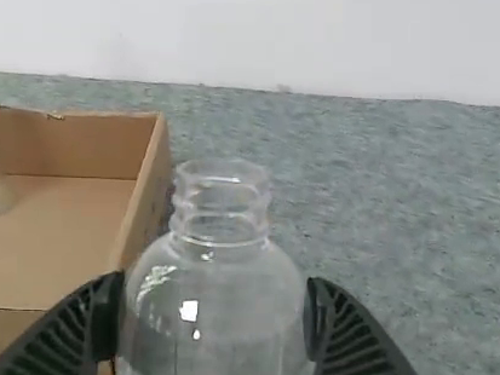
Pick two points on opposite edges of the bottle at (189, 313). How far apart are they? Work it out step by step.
Physical size ~ 3.9 cm
Edges: (122, 313), (302, 313)
Size in pixels = 302 - 122 = 180 px
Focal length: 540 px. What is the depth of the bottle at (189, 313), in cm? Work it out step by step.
Depth = focal length * physical size / size in pixels = 540 * 3.9 / 180 = 11.7 cm
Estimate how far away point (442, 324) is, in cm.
26.8
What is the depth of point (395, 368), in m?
0.093
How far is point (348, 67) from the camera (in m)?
0.441
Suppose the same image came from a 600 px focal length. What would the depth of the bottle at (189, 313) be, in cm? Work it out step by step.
Depth = focal length * physical size / size in pixels = 600 * 3.9 / 180 = 13.0 cm
